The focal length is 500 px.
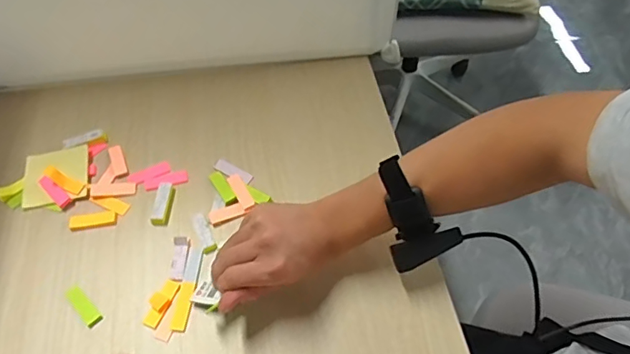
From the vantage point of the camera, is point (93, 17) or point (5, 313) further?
point (93, 17)

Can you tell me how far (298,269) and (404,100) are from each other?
3.925 ft

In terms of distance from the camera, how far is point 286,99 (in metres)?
0.68

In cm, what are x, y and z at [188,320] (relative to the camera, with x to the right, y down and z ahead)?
(-12.8, 14.5, 50.3)

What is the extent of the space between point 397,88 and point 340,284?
1.13 m

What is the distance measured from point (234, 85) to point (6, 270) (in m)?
0.35

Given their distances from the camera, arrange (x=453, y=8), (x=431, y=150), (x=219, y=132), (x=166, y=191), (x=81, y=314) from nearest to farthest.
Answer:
1. (x=431, y=150)
2. (x=81, y=314)
3. (x=166, y=191)
4. (x=219, y=132)
5. (x=453, y=8)

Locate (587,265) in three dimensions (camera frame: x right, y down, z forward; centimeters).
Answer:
(70.6, 23.1, 129.3)

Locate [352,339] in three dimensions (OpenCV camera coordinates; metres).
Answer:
(0.037, 0.160, 0.491)

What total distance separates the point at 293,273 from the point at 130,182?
0.26 m

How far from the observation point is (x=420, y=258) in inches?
19.30

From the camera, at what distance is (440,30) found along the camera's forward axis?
1133mm

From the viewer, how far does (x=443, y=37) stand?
114.1 cm

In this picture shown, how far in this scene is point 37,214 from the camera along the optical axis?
57.7cm

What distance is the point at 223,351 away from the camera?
48.7 cm

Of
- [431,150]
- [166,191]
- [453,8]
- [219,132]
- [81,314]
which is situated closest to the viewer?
[431,150]

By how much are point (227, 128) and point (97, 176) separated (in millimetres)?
168

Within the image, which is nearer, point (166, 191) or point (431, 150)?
point (431, 150)

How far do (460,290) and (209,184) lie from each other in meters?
0.91

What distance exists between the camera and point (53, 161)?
0.61 m

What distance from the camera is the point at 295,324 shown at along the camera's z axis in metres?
0.51

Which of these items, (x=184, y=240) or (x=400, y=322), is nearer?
(x=400, y=322)

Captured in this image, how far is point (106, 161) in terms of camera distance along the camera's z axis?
2.013 feet
